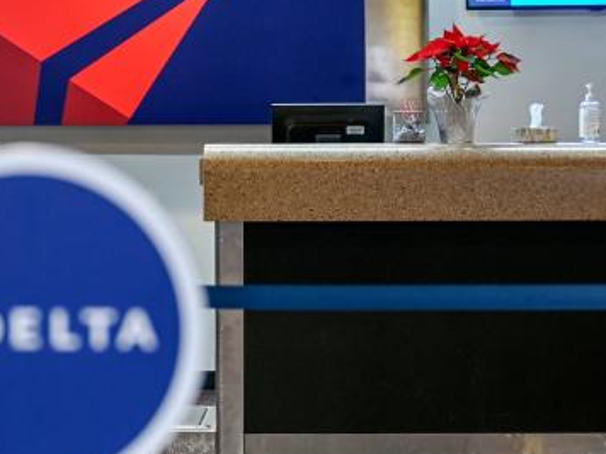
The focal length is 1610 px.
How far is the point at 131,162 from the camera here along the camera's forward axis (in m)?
8.03

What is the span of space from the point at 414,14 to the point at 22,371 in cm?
670

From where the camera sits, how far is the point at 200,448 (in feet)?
18.0

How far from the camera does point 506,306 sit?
3.24m

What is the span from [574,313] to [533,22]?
9.44ft

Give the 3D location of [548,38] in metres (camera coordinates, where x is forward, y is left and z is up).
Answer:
(7.96, -1.22, 0.94)

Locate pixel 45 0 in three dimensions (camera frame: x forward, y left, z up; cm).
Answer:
(783, 125, 110)

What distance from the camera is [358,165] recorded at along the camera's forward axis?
5327 mm

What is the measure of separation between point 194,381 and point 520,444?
4.30m

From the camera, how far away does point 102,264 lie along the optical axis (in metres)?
1.25

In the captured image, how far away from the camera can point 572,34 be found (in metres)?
7.94

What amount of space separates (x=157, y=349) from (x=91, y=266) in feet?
0.27

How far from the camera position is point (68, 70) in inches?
309

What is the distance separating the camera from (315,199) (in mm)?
5355

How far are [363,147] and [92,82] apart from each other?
278 cm

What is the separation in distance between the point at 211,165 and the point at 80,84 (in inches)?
103

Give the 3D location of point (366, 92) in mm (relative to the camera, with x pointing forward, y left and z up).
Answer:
(7798, -309, 652)

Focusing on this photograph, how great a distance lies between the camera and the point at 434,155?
17.3ft
